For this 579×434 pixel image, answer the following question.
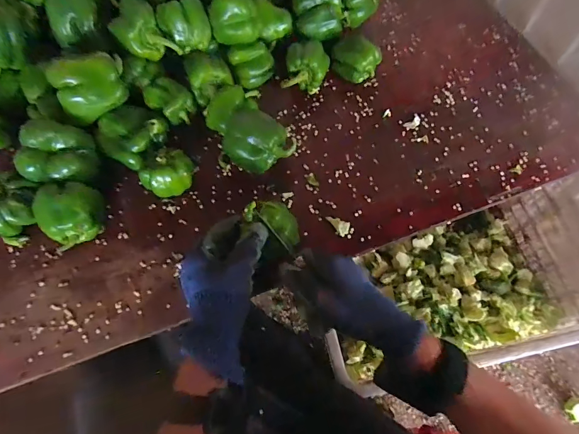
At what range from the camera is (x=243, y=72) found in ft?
1.807

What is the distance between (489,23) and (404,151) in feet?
1.023

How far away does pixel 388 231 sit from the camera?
1.504 feet

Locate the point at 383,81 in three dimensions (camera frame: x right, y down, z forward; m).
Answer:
(0.151, -0.216, 0.565)

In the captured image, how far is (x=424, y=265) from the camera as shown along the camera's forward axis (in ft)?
2.385

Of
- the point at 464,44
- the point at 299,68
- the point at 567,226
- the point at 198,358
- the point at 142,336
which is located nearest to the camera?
the point at 198,358

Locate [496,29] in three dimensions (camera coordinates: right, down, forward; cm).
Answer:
(35.2, -31.8, 59.3)

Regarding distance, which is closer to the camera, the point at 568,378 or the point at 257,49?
the point at 257,49

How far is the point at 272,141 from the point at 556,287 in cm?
67.3

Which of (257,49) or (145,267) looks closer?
(145,267)

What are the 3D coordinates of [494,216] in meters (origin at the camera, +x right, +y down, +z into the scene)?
(0.497, -0.002, 0.835)

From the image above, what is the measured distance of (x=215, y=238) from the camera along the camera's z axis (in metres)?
0.393

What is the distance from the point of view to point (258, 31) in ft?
1.720

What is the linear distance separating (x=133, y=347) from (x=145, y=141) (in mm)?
269

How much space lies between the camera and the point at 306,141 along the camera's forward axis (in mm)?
531

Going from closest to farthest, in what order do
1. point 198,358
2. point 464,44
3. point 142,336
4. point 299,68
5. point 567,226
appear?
point 198,358 < point 142,336 < point 299,68 < point 464,44 < point 567,226

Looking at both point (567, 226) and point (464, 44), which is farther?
point (567, 226)

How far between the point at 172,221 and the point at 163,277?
77 millimetres

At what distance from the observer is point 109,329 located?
1.407 ft

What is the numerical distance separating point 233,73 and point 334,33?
0.169m

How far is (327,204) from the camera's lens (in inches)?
19.03

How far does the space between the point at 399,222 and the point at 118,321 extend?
371mm

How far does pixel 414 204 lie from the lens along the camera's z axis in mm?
474
